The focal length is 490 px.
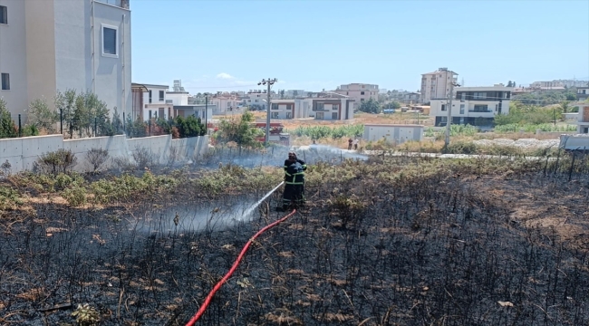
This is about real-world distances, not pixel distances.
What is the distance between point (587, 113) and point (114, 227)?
2225 inches

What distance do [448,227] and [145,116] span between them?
1479 inches

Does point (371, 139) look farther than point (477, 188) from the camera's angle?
Yes

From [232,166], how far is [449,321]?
12958 mm

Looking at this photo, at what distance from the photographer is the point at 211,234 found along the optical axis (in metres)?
8.29

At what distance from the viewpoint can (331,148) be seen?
113 ft

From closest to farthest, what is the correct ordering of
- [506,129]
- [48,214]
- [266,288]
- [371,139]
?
[266,288] < [48,214] < [371,139] < [506,129]

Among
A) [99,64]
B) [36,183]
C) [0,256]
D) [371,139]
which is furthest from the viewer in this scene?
[371,139]

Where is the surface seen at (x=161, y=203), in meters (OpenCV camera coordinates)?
(-2.94, 0.89, 10.75)

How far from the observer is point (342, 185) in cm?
1442

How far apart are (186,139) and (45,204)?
13729 millimetres

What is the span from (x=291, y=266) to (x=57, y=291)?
294cm

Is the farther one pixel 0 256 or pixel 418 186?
pixel 418 186

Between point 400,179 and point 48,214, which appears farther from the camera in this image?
point 400,179

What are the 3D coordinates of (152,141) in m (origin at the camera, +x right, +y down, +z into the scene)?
(-6.23, -0.94, 21.36)

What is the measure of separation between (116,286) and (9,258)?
77.0 inches

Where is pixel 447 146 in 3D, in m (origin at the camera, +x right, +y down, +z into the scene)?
(11.38, -1.25, 36.22)

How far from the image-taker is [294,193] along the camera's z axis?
34.0 ft

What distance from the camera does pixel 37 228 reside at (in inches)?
330

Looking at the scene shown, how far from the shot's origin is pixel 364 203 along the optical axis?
10.6m

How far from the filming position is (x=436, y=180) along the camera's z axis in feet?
51.8

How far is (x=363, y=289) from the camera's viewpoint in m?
6.11

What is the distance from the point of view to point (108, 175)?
16031mm
